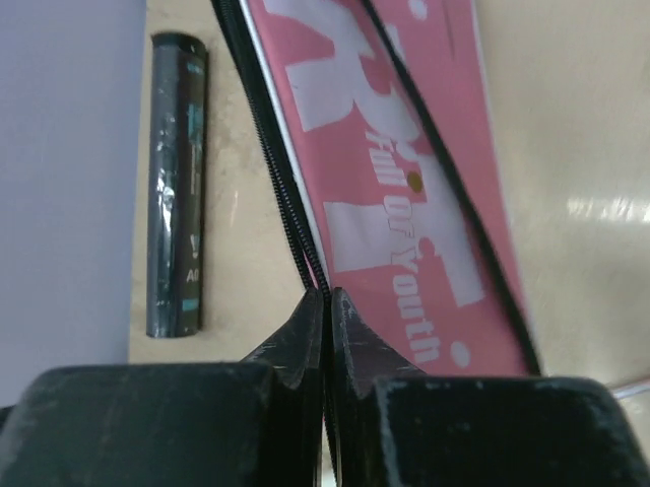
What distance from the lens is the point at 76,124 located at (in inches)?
23.13

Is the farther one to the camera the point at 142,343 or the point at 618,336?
the point at 142,343

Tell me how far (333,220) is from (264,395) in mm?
124

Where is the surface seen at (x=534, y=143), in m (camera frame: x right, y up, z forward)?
(0.160, 0.084, 0.314)

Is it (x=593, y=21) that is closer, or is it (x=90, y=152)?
(x=593, y=21)

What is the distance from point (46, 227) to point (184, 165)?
24.3cm

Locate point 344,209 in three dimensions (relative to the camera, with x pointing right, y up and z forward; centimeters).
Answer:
(0.5, 1.7, 16.4)

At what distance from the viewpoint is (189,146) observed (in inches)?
20.21

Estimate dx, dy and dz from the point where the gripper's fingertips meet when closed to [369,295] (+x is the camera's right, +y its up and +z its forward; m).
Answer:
(0.016, -0.001, 0.014)

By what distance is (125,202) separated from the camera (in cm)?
65.6

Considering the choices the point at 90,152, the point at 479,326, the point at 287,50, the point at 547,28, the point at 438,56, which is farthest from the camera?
the point at 90,152

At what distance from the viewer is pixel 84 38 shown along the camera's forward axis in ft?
1.916

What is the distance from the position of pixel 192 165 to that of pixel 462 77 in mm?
356

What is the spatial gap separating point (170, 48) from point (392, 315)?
1.591ft

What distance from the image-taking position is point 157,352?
1.999 feet

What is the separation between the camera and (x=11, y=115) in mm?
525

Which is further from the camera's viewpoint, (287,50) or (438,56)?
(438,56)

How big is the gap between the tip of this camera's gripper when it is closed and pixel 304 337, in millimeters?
54

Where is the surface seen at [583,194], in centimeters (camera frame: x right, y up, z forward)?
(18.7, 4.2, 29.6)

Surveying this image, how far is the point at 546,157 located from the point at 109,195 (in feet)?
2.029

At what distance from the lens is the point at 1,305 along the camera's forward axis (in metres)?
0.538

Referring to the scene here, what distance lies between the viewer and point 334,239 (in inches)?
6.10

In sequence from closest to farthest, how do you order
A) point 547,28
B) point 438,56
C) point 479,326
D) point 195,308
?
point 479,326 < point 438,56 < point 547,28 < point 195,308

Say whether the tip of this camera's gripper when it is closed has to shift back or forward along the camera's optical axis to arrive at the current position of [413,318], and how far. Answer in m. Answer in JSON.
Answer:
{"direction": "forward", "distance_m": 0.032}

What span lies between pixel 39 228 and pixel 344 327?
0.628 m

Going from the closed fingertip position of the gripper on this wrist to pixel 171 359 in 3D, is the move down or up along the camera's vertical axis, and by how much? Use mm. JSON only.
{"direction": "down", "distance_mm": 145}

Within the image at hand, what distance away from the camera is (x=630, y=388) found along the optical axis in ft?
0.918
